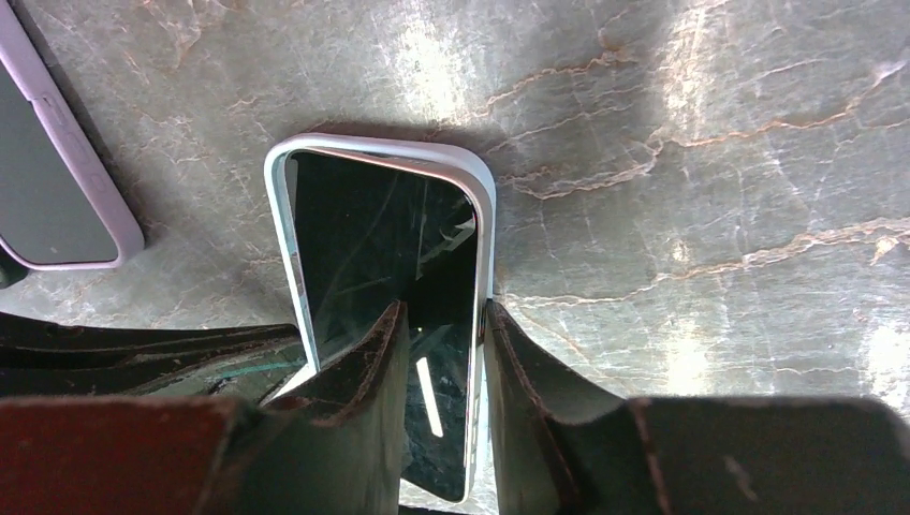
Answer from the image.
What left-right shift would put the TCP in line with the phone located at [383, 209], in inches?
Should be 0.7 inches left.
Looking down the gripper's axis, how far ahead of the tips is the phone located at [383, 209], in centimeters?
Around 1.9 centimeters forward.
